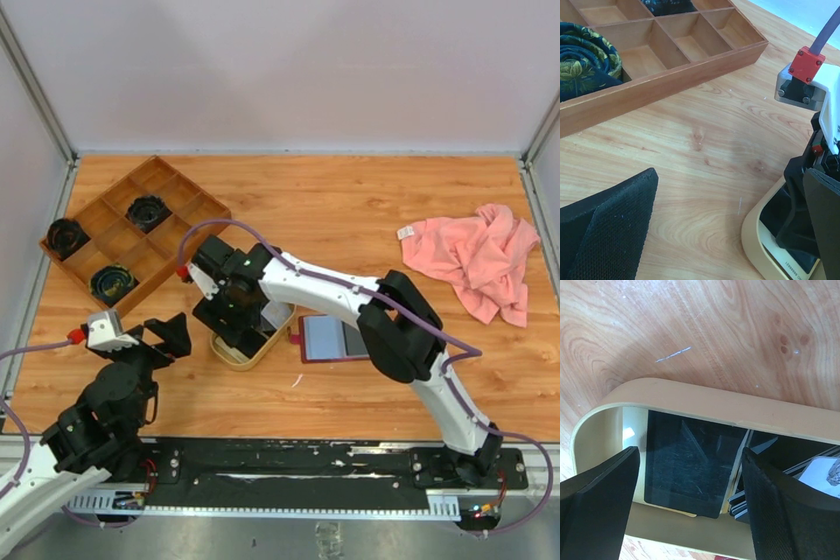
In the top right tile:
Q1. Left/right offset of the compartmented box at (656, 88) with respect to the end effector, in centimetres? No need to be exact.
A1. left 9 centimetres

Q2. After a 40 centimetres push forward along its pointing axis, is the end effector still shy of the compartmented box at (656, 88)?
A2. nope

